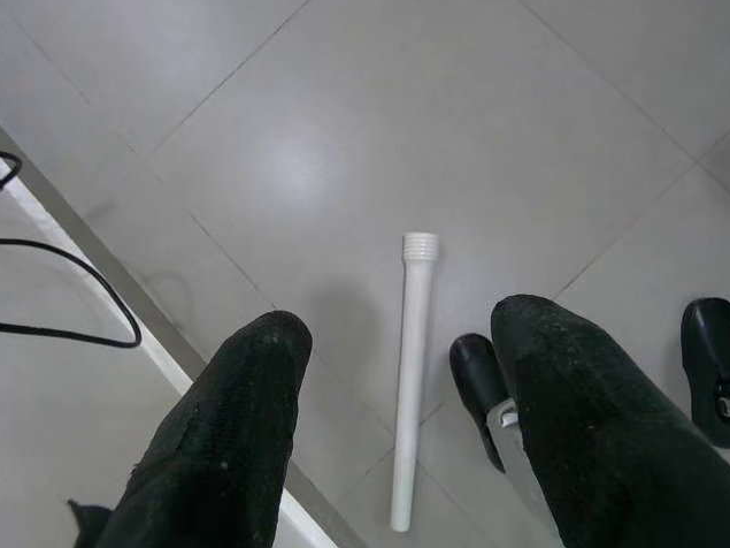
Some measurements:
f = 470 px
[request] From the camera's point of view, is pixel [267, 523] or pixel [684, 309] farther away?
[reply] pixel [684, 309]
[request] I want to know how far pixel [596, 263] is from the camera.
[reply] roughly 24.8 inches
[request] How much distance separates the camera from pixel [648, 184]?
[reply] roughly 24.8 inches
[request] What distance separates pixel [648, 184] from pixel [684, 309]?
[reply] roughly 6.8 inches
